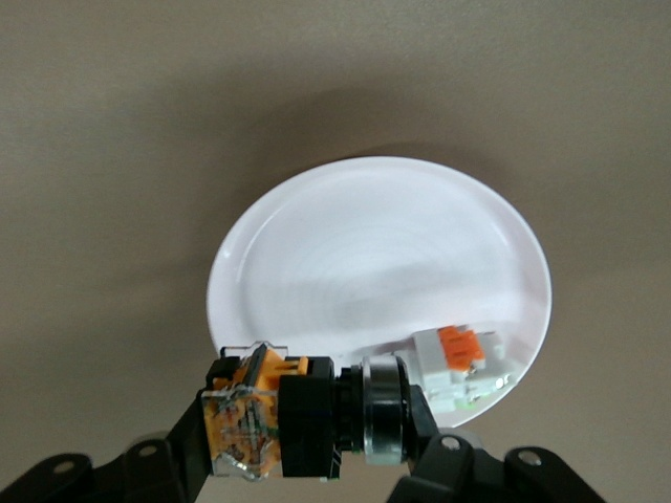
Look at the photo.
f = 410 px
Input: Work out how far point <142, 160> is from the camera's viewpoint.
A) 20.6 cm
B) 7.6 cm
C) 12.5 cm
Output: A)
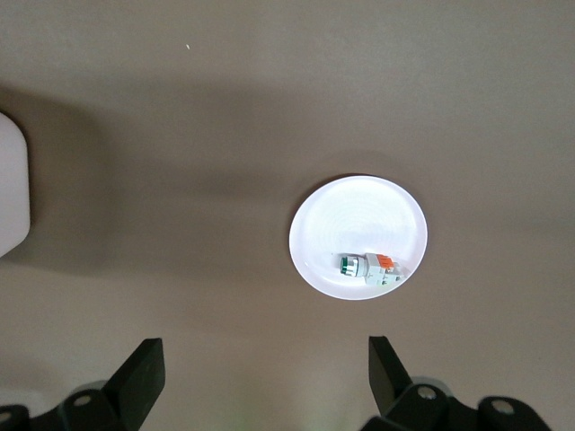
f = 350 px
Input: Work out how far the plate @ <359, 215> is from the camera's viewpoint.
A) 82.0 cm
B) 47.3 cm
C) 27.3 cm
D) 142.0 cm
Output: B)
